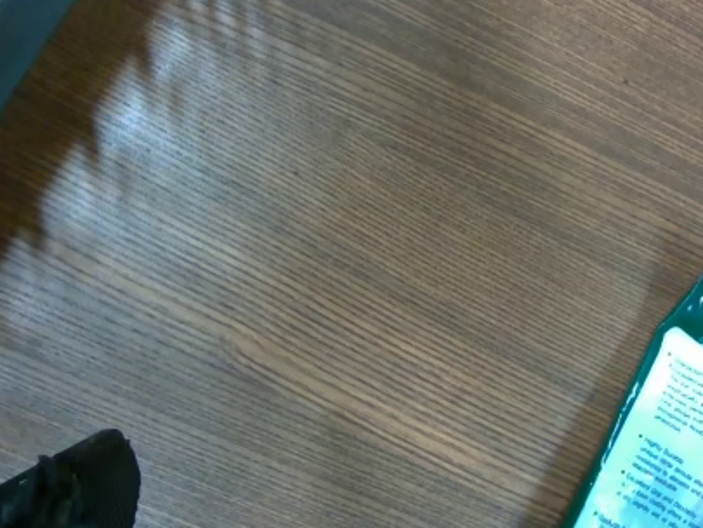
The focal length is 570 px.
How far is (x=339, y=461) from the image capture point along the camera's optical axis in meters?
0.21

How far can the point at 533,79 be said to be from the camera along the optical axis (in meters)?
0.22

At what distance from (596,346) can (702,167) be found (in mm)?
89

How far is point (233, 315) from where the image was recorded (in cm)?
21.5

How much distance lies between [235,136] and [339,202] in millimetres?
46

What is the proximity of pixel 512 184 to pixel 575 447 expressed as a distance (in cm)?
10.7

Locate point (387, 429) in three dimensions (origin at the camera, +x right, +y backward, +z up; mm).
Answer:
(14, -213, -62)

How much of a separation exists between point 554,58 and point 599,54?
2.0cm

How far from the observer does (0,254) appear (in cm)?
21.6

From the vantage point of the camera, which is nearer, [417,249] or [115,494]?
[115,494]

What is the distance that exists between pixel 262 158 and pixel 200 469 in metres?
0.12

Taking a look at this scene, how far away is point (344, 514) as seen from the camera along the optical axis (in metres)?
0.21

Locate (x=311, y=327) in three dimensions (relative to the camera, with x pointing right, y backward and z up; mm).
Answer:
(-14, -215, -24)

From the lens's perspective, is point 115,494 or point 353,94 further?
point 353,94

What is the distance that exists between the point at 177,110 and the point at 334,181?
6.3 cm

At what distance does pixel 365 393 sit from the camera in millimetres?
213

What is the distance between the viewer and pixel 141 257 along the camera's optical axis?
0.22 metres

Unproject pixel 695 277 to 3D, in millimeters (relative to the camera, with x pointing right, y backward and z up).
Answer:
(142, -216, -5)

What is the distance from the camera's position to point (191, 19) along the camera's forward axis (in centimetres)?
22.2

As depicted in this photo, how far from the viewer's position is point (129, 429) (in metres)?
0.21
